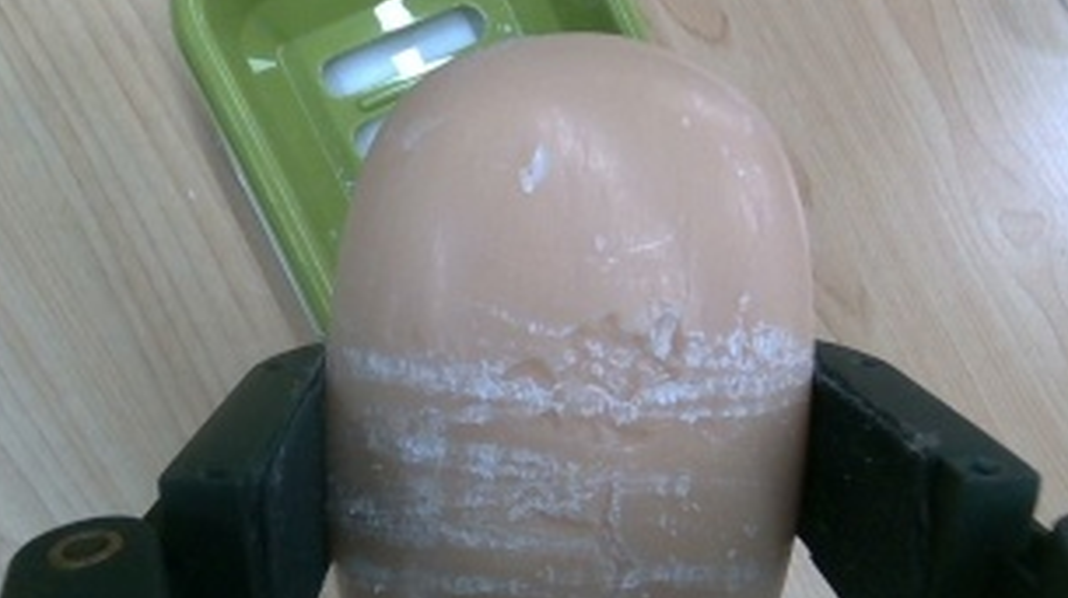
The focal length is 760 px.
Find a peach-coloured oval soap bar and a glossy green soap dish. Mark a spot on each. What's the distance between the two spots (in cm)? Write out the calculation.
Peach-coloured oval soap bar: at (569, 351), depth ≈ 7.0 cm
Glossy green soap dish: at (313, 33), depth ≈ 18.0 cm
Difference in the image plane ≈ 9.5 cm
Depth difference = 18.0 − 7.0 = 11.0 cm
Straight-line distance = √(difference in the image plane² + depth difference²) = √(9.5² + 11.0²) = 14.5 cm
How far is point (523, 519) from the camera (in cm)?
7.4
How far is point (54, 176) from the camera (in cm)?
18.1
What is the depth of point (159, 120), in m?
0.185
